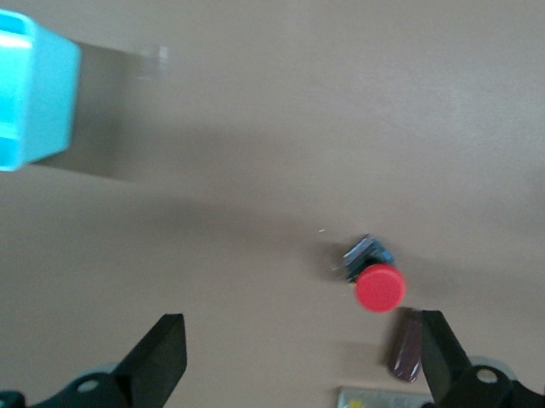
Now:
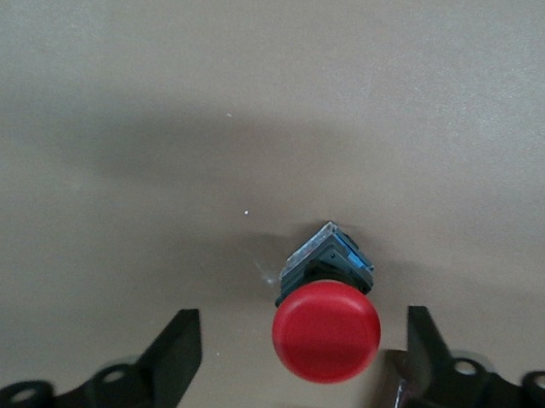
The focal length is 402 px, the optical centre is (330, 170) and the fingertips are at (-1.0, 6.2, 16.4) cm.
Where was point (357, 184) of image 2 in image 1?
[383, 213]
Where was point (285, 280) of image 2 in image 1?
[349, 267]
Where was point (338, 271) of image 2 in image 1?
[379, 261]
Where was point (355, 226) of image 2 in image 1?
[383, 236]
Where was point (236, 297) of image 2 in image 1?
[316, 278]
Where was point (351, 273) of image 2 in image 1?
[385, 262]
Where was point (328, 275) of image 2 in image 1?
[377, 263]
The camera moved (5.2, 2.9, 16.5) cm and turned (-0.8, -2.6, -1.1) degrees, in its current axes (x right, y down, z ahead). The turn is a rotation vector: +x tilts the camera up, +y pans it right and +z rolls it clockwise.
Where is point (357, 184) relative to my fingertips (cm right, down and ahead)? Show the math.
Same point in image 1: (383, 213)
Lens distortion: small
Corrected for the turn = (383, 213) rotated by (0.8, 2.6, 1.1) degrees = (401, 209)
Shift in x = 401 - 357 = 44 px
Pixels from centre = 401 - 330 = 71 px
Depth = (focal length * move right - pixels from centre * move ahead) / shift = (402 * 5.2 - 71 * 16.5) / 44 = (2090.4 - 1171.5) / 44 = 918.9 / 44 = 20.9 cm
Right of the camera = (x - centre x) * depth / focal length = (357 - 330) * 20.9 / 402 = 1.4 cm
Down from the camera = (y - centre y) * depth / focal length = (184 - 170) * 20.9 / 402 = 0.7 cm
Offset = (right, down, depth) - fingertips = (1.4, 0.7, 20.9) - (-1.0, 6.2, 16.4) = (2.4, -5.5, 4.5) cm
Between the fingers? no
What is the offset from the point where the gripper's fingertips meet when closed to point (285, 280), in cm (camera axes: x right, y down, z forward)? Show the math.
Same point in image 1: (349, 267)
Lens distortion: small
Corrected for the turn = (349, 267) rotated by (0.8, 2.6, 1.1) degrees = (365, 262)
Shift in x = 365 - 285 = 80 px
Pixels from centre = 365 - 330 = 35 px
Depth = (focal length * move right - pixels from centre * move ahead) / shift = (402 * 5.2 - 35 * 16.5) / 80 = (2090.4 - 577.5) / 80 = 1512.9 / 80 = 18.9 cm
Right of the camera = (x - centre x) * depth / focal length = (285 - 330) * 18.9 / 402 = -2.1 cm
Down from the camera = (y - centre y) * depth / focal length = (280 - 170) * 18.9 / 402 = 5.2 cm
Offset = (right, down, depth) - fingertips = (-2.1, 5.2, 18.9) - (-1.0, 6.2, 16.4) = (-1.1, -1.0, 2.5) cm
Between the fingers? no
